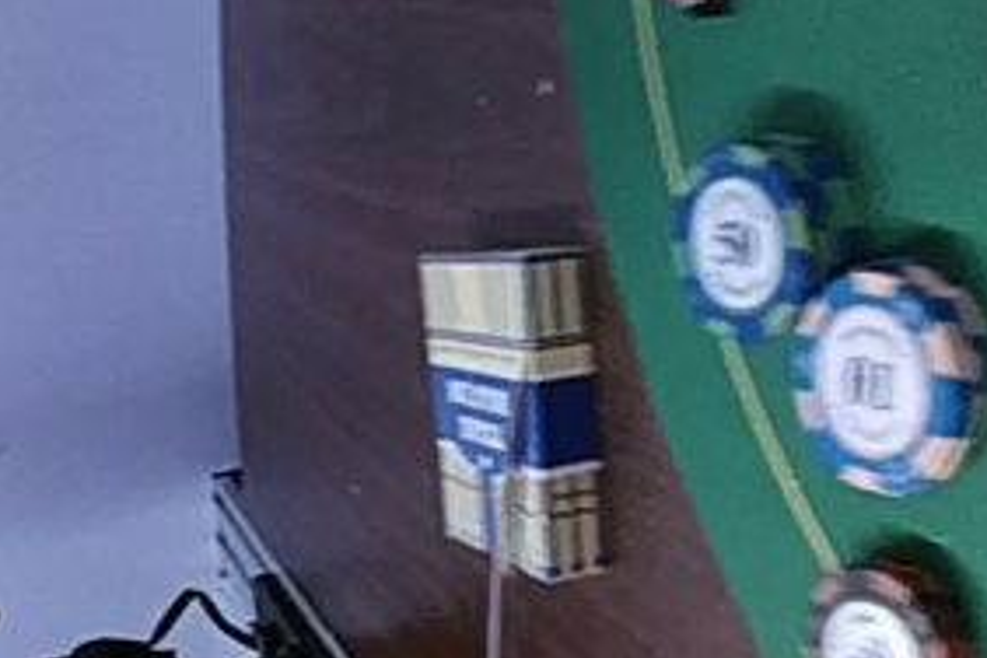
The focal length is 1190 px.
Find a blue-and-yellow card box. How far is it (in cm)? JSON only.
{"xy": [502, 309], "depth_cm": 32.2}
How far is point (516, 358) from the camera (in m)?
0.320
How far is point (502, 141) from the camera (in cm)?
35.4
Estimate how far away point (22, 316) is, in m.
0.693
